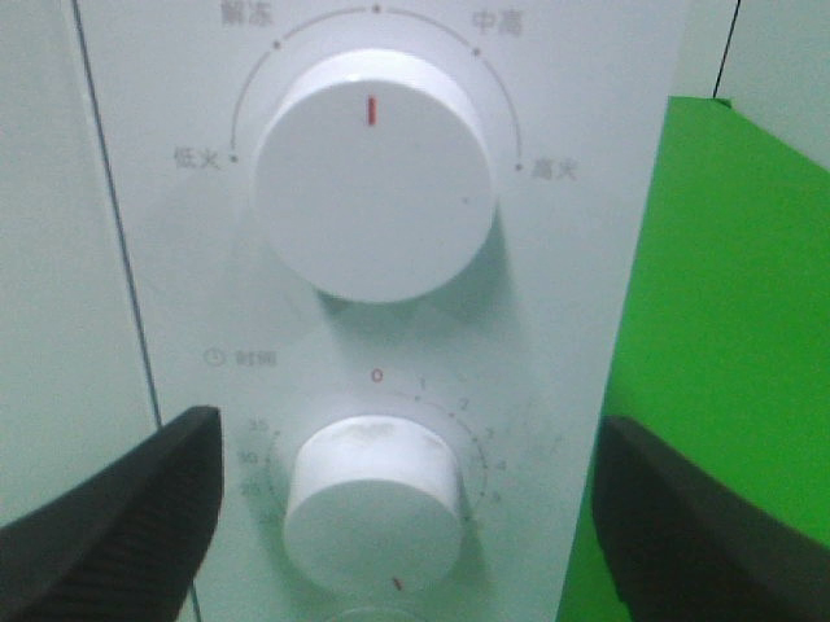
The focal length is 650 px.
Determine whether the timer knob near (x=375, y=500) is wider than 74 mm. Nope.
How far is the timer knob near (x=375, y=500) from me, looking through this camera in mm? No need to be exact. Approximately 124 mm.
